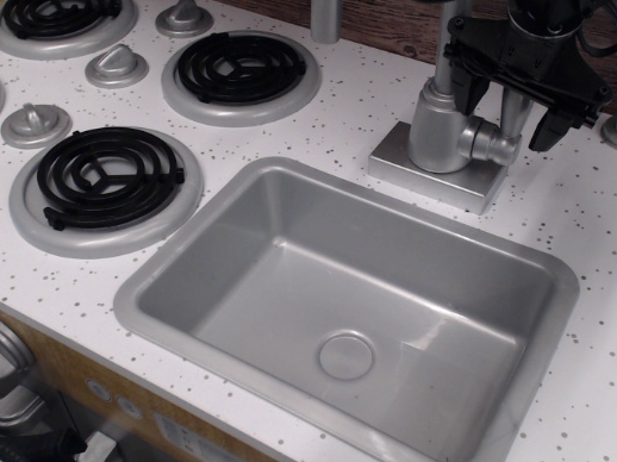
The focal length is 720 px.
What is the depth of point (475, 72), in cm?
44.2
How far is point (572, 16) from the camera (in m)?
0.374
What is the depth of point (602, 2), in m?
0.362
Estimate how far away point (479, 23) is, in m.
0.430
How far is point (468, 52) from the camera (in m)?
0.439
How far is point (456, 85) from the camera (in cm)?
45.7
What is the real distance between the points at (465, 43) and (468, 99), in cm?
4.5
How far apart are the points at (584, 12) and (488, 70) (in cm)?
8.9
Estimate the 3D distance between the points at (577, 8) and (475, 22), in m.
0.080
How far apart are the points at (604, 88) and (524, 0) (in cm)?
7.5
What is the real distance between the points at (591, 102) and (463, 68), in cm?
7.7
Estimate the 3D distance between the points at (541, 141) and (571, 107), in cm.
3.8
